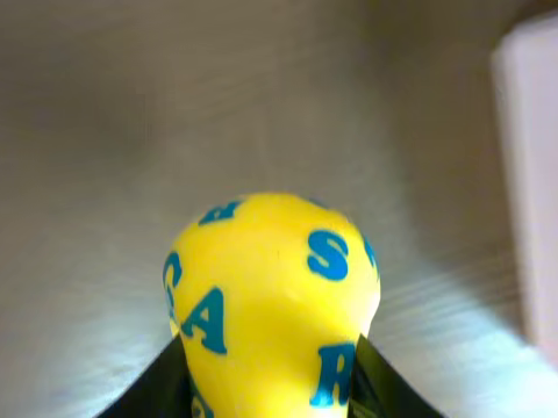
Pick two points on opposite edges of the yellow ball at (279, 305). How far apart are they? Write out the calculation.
Physical span ≈ 4.8 cm
Edges: (169, 305), (377, 305)
Span in the image = 377 - 169 = 208 px
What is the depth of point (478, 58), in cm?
18.0
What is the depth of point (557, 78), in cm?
18.3
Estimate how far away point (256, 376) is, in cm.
7.1
